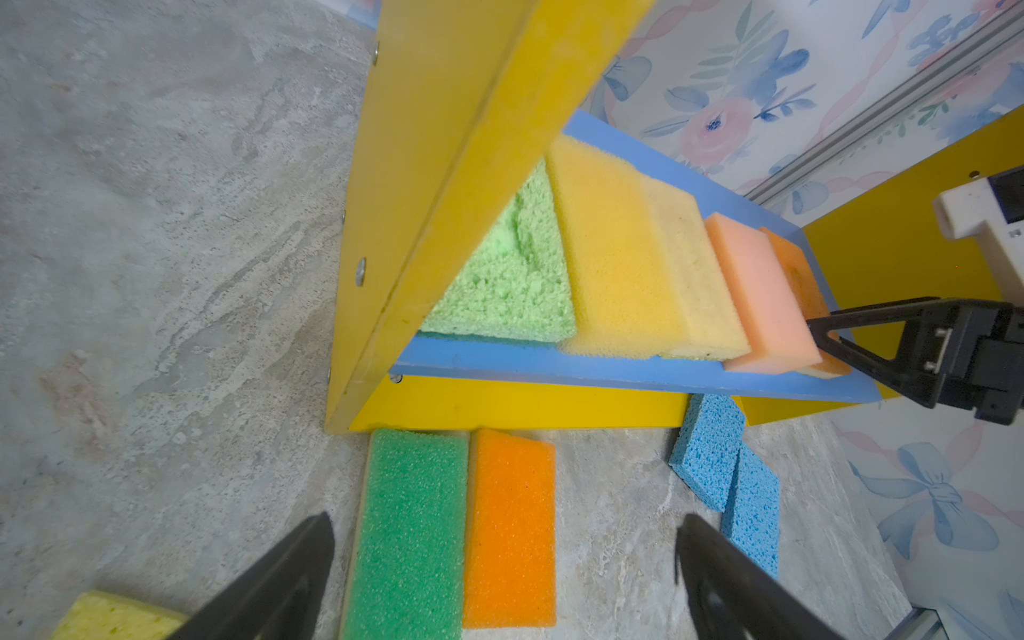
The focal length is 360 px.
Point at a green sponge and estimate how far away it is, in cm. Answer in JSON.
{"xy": [403, 594], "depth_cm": 21.0}
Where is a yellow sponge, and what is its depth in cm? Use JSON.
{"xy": [101, 614], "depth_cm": 15.7}
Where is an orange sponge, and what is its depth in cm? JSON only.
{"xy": [510, 518], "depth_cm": 25.8}
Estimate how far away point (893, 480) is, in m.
0.59
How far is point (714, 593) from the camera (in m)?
0.08
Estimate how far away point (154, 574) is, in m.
0.18
